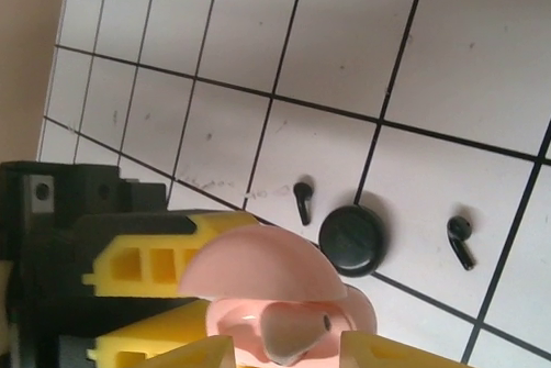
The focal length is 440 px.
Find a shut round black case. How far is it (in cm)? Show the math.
Position in the image: (353, 238)
Endpoints: (331, 212), (376, 266)
Span in pixels = sqrt((376 - 331)**2 + (266 - 212)**2) = 70 px
Actual span ~ 4.8 cm
Distance from the camera = focal length * actual span / span in pixels = 440 * 4.8 / 70 = 30.2 cm
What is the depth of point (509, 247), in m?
0.246
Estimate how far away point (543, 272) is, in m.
0.235
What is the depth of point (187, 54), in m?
0.423
